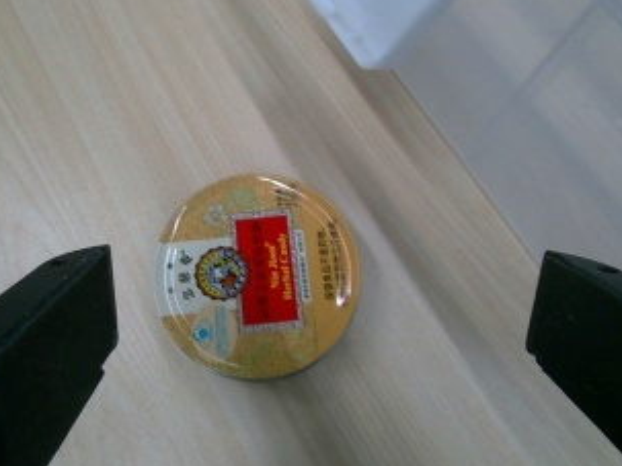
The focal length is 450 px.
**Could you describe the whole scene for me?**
A round gold tin with a red label lies on a pale wood-grain surface. Two black gripper fingers reach in from the left and right edges. Something pale and translucent, like a plastic container, fills the upper right.

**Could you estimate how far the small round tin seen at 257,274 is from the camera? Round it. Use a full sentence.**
The camera is separated from the small round tin seen at 257,274 by 15 cm.

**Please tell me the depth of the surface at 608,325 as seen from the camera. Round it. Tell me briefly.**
The surface at 608,325 sits 8 cm from the camera.

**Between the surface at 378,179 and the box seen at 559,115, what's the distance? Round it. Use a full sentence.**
The vector from the surface at 378,179 to the box seen at 559,115 has a length of 8 cm.

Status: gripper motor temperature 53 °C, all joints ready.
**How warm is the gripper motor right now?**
The gripper motor is at 53 °C.

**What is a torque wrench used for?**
A torque wrench is used to tighten a bolt or nut to a specific torque.

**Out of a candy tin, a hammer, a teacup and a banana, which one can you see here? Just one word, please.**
Tin

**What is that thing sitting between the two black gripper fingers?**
It's a round, gold-coloured tin of Nin Jiom Herbal Candy.

